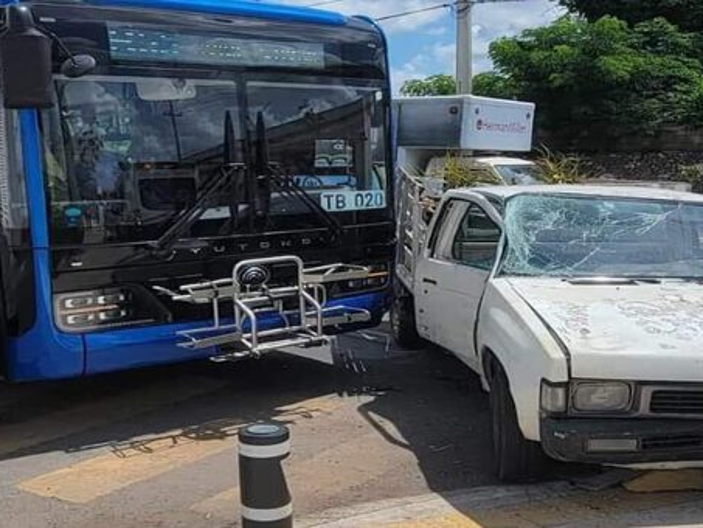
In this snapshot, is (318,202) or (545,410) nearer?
(545,410)

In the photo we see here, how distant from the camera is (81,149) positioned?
576cm

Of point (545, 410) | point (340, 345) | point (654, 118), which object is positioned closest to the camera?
point (545, 410)

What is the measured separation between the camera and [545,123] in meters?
25.6

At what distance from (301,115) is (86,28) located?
1718 millimetres

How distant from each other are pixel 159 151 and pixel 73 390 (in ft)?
7.00

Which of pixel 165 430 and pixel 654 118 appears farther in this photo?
pixel 654 118

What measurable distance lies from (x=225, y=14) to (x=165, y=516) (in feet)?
10.8

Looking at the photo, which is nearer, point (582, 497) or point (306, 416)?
point (582, 497)

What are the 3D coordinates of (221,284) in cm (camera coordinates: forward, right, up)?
(629, -83, -13)

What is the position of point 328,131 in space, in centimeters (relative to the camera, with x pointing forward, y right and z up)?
(701, -17, 94)

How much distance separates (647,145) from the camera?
80.8 feet

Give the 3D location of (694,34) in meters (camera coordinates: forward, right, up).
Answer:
(26.50, 8.88, 5.95)

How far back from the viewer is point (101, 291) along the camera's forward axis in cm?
591

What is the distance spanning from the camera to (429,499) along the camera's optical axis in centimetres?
490

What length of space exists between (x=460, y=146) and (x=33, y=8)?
1238 centimetres

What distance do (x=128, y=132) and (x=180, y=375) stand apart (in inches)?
92.4

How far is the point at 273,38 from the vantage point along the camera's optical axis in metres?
6.61

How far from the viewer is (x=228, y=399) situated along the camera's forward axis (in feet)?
22.7

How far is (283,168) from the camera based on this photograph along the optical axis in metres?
6.72

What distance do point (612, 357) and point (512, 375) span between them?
539mm

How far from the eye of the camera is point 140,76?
19.5 ft

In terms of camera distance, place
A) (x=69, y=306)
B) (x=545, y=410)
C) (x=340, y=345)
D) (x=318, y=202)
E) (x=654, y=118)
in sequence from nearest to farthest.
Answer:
(x=545, y=410), (x=69, y=306), (x=318, y=202), (x=340, y=345), (x=654, y=118)
